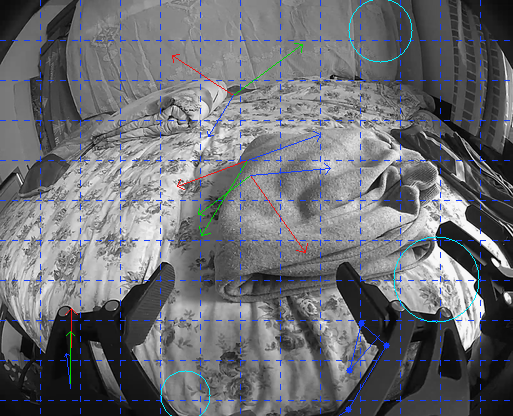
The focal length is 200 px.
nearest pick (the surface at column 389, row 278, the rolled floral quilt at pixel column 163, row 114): The surface at column 389, row 278
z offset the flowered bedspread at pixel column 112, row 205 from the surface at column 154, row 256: 7.3 centimetres
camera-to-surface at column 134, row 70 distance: 63.7 centimetres
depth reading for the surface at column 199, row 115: 49.5 centimetres
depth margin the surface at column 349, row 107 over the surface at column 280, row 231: 45.1 centimetres
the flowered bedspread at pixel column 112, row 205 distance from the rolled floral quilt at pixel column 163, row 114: 33.6 centimetres
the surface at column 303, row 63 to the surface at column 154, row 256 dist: 86.8 centimetres
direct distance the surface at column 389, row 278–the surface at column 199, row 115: 55.7 centimetres
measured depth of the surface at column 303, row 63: 64.3 centimetres
